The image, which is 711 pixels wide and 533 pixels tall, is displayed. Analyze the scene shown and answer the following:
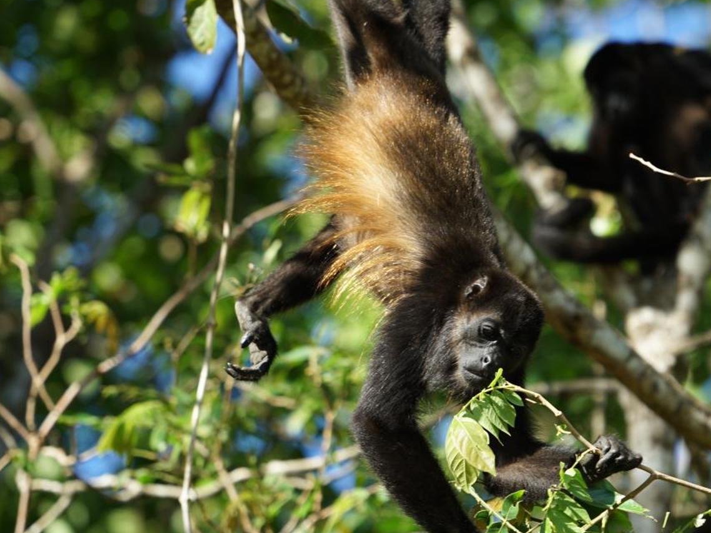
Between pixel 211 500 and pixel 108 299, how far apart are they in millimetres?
3567

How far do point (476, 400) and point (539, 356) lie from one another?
339 inches

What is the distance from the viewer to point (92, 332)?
1680 centimetres

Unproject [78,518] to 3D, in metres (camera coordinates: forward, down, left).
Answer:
(15.43, 1.63, 1.78)

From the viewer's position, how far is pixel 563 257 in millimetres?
13972

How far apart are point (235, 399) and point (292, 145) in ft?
9.53

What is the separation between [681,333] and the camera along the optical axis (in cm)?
1162

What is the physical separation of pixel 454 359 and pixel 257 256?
453cm

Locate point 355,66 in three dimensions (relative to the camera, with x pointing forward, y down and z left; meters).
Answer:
(9.34, -0.78, 0.00)

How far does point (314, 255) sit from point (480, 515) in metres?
3.51

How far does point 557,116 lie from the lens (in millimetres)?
23164

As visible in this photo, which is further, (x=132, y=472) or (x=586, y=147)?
(x=586, y=147)

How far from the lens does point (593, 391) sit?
496 inches

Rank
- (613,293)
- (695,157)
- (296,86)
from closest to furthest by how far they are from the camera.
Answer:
1. (296,86)
2. (613,293)
3. (695,157)

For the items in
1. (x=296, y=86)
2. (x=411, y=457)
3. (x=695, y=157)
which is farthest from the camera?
(x=695, y=157)

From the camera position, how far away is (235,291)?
9.82 m

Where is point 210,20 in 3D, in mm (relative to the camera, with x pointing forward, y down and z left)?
(8480, -870, 513)

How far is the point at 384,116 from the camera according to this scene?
928cm

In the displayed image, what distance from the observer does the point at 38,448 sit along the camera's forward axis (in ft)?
33.9

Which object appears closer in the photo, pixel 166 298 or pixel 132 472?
pixel 132 472

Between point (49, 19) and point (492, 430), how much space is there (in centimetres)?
1189

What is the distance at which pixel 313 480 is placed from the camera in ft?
33.6
